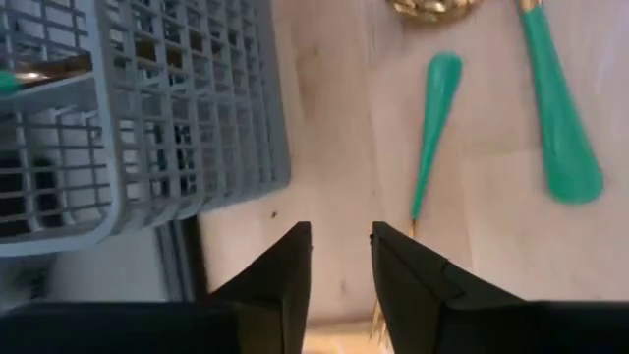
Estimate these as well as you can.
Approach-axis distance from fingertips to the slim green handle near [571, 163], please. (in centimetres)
5.7
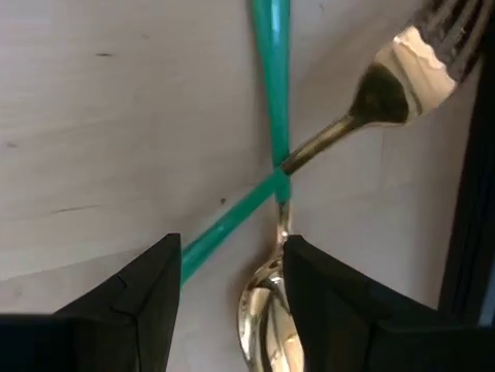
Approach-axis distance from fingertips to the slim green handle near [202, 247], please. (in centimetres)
1.5
